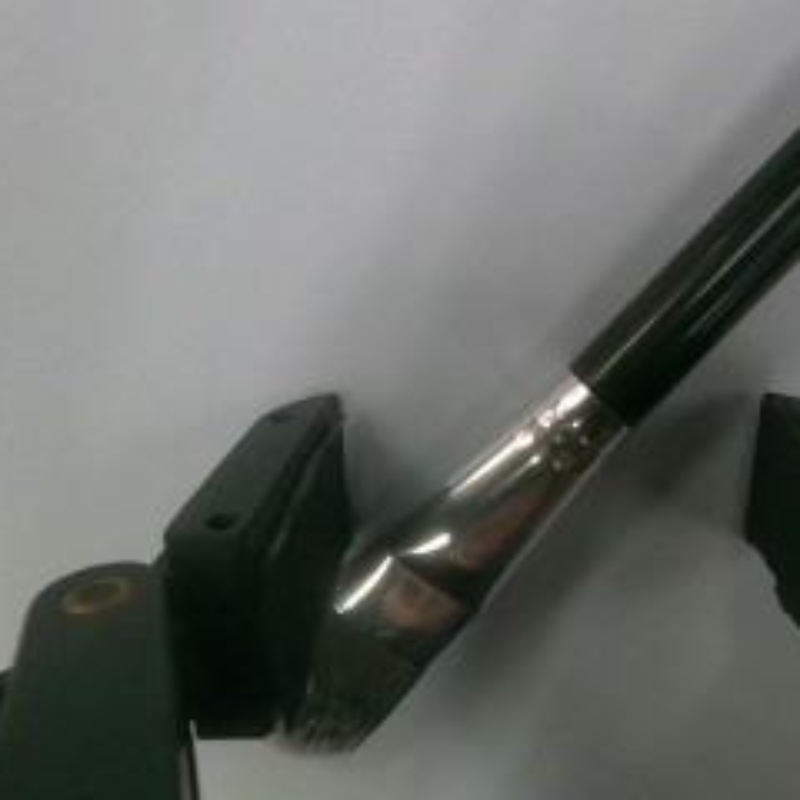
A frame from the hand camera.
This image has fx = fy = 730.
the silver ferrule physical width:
0.5 inches
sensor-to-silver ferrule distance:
3.3 inches
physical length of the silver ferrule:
1.5 inches
